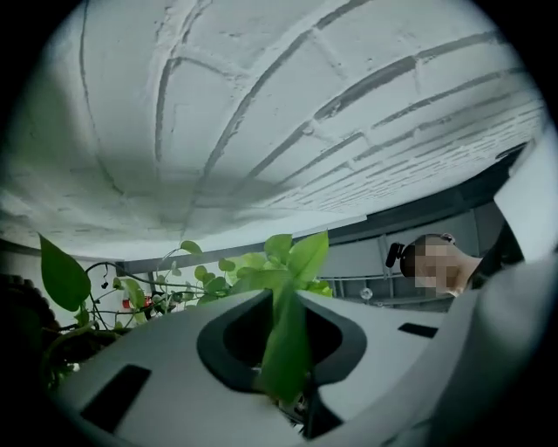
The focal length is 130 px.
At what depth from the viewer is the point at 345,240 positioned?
215.1 cm

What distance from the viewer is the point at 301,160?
0.186m

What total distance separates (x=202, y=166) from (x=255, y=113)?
0.096m

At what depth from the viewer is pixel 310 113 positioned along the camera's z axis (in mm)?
106

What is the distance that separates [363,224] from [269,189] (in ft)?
7.601

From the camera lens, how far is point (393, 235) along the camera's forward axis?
145.6cm

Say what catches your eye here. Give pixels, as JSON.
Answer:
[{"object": "slim pale-green leaf", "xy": [286, 345]}]

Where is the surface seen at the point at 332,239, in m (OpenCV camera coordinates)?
(1.073, 0.359, 2.403)

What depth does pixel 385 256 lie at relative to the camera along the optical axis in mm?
1526

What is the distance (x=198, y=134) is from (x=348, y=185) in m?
0.364

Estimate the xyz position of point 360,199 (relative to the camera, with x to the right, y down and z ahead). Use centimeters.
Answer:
(39.1, -10.1, 55.0)

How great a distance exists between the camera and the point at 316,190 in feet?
1.096

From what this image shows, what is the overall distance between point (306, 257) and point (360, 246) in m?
1.887

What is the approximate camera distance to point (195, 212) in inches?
11.80

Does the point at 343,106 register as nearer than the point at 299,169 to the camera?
Yes

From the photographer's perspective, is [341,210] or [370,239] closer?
[341,210]

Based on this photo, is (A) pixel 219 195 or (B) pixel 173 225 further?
(B) pixel 173 225

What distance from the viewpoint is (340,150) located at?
6.84 inches
